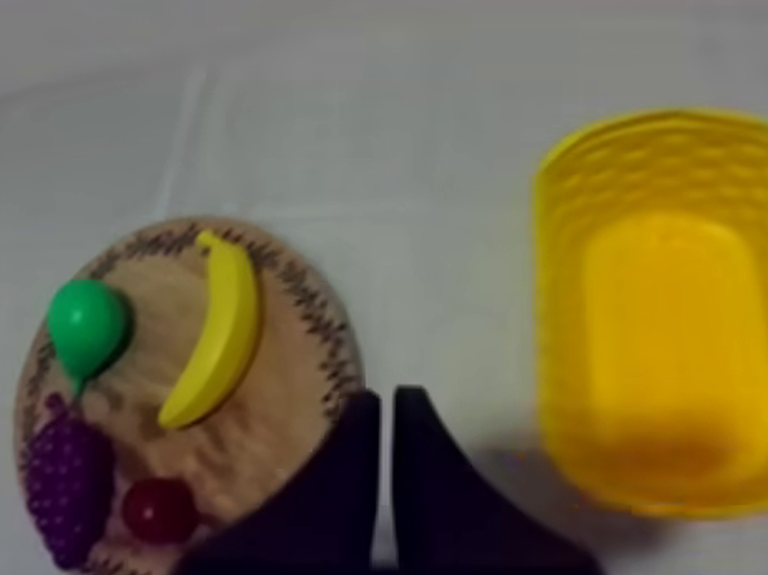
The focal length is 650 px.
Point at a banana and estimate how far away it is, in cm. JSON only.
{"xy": [211, 373], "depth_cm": 40.8}
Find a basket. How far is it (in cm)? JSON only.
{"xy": [712, 407], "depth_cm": 36.8}
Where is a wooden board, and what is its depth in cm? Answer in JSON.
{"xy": [243, 449], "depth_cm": 41.7}
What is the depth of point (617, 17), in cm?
50.5
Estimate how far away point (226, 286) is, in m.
0.43
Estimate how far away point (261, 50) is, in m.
0.57
